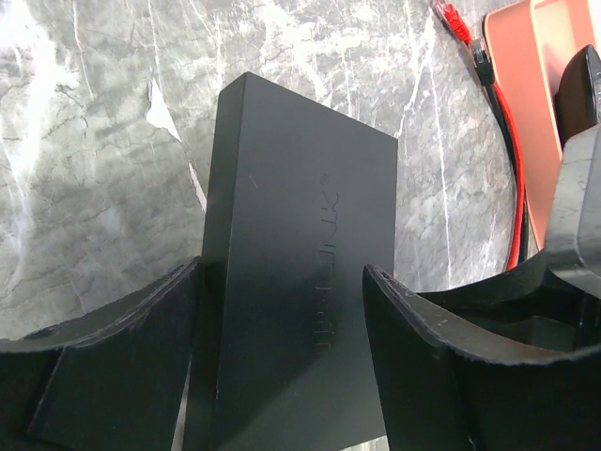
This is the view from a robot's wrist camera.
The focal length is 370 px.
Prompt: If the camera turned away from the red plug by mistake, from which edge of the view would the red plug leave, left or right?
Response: right

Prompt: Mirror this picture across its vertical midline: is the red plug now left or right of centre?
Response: left

